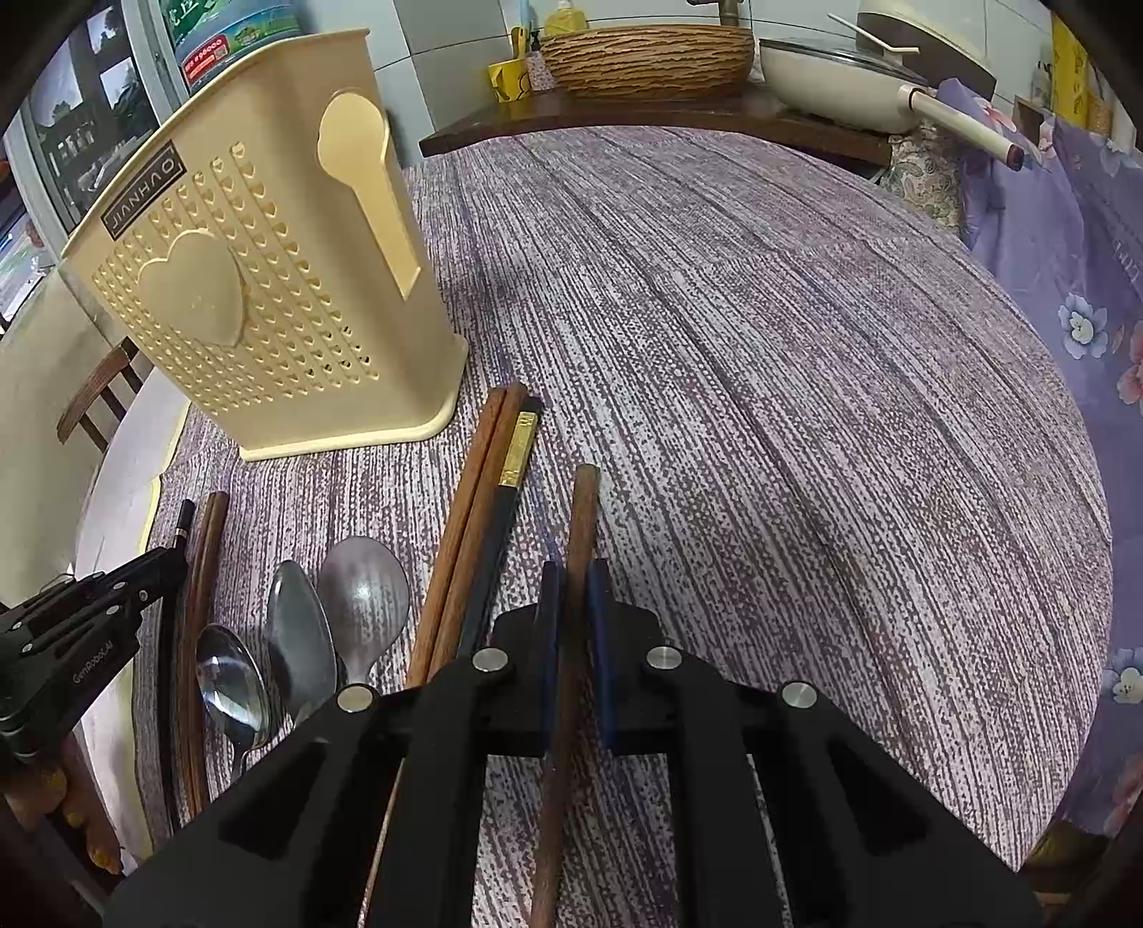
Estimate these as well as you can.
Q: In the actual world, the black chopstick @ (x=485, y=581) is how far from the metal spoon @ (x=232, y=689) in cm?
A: It comes to 10.2 cm.
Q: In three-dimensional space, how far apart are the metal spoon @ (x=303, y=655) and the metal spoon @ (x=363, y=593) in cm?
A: About 3.2 cm, straight-line.
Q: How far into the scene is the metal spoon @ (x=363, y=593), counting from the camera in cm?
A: Looks like 12.4 cm.
